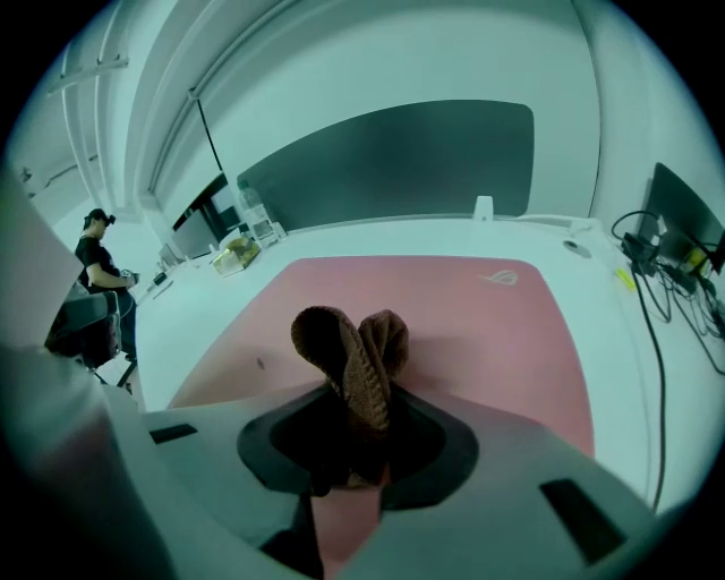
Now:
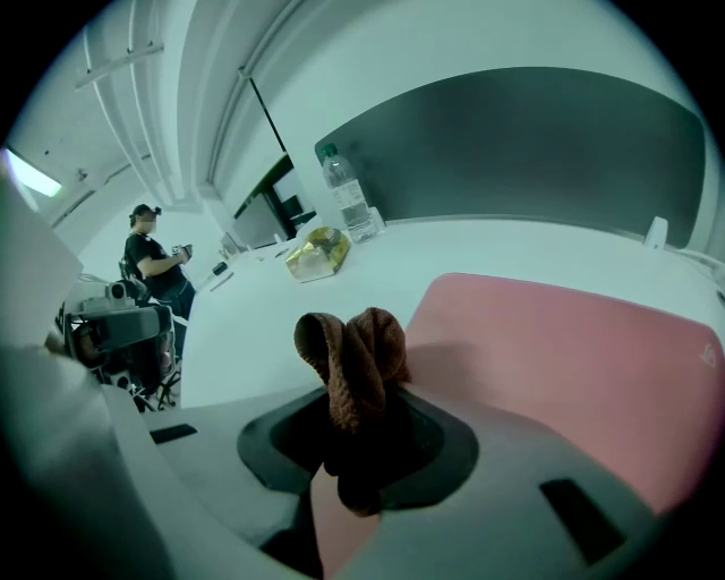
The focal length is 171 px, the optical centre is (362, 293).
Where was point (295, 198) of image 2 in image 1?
[232, 209]
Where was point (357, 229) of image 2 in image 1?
[264, 238]
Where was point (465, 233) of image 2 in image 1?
[326, 236]
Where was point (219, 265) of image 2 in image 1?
[159, 276]
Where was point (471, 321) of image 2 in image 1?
[296, 279]
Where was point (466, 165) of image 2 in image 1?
[326, 192]
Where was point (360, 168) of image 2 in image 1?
[266, 195]
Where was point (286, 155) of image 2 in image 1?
[222, 173]
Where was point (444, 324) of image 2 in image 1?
[283, 282]
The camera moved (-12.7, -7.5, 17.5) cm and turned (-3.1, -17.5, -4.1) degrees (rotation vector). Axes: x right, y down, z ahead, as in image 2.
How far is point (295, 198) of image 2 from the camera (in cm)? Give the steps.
In image 1: (232, 209)
Lens distortion: too large to triangulate
Estimated depth ≈ 171.5 cm
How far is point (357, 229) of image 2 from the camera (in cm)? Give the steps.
In image 1: (264, 238)
Lens distortion: too large to triangulate
Estimated depth ≈ 37.0 cm
